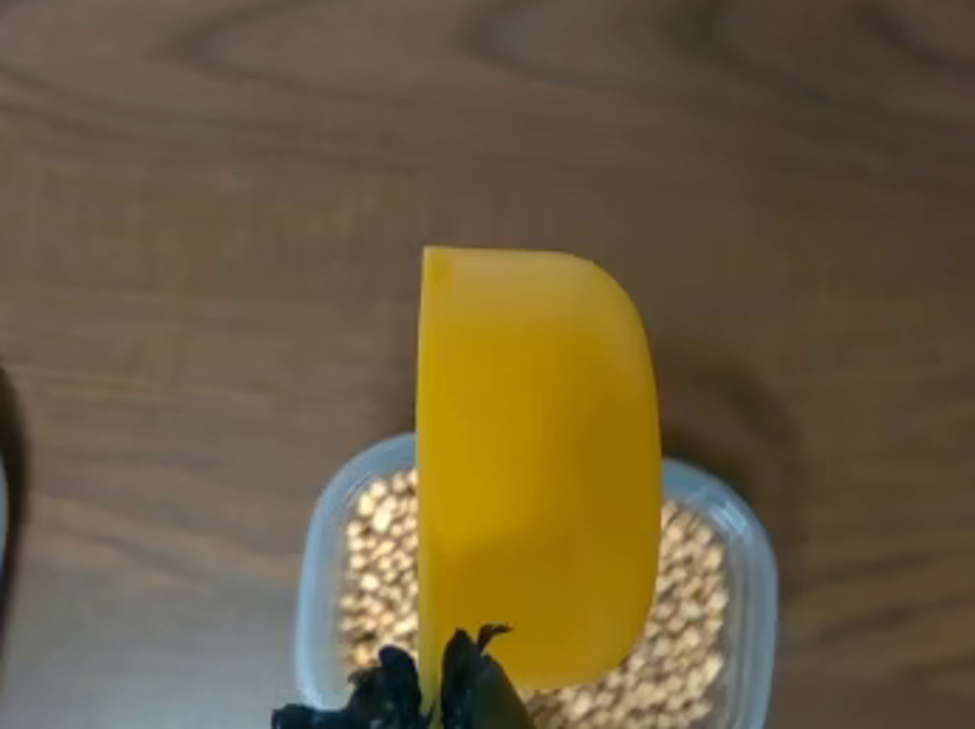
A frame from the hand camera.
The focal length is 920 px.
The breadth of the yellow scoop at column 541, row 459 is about 1.2 inches.
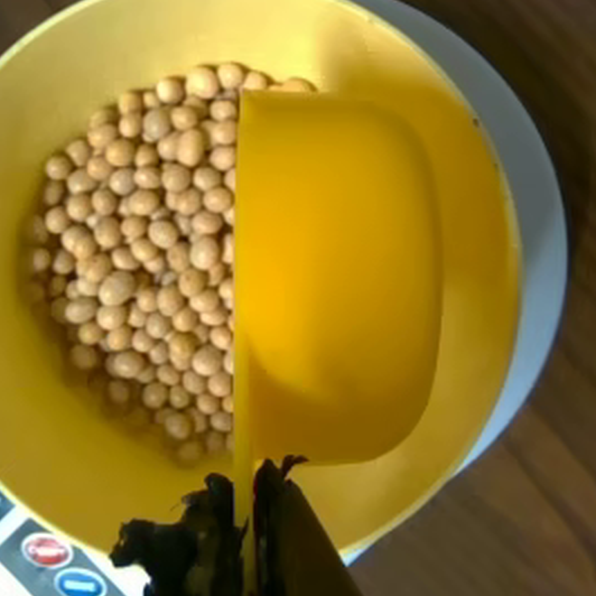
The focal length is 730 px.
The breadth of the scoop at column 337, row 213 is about 1.2 inches.
